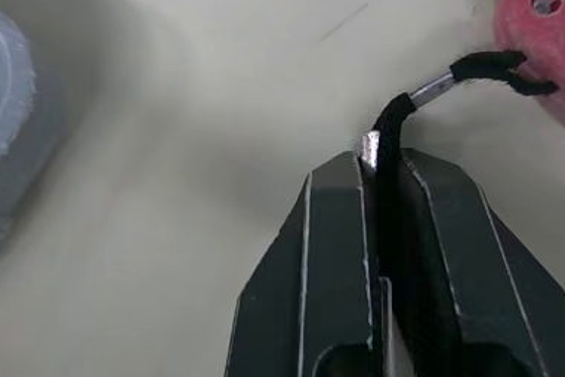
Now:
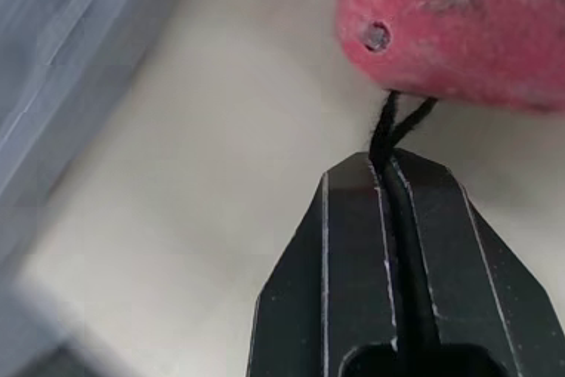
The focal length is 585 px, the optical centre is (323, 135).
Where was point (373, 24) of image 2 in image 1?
moved
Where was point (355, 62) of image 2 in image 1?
moved
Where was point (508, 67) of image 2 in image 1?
moved
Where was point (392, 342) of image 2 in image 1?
on the gripper
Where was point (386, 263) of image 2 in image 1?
on the gripper
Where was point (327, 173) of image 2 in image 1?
on the gripper
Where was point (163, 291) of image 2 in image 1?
out of view
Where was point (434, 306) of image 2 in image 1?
on the gripper
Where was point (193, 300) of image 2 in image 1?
out of view
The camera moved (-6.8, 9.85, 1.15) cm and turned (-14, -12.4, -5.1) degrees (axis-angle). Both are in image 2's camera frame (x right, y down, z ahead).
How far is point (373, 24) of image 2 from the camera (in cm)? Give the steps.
In image 1: it moved, so can't triangulate
Depth ≈ 8.3 cm
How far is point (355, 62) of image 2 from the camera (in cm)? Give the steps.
In image 1: it moved, so can't triangulate
Depth ≈ 8.5 cm
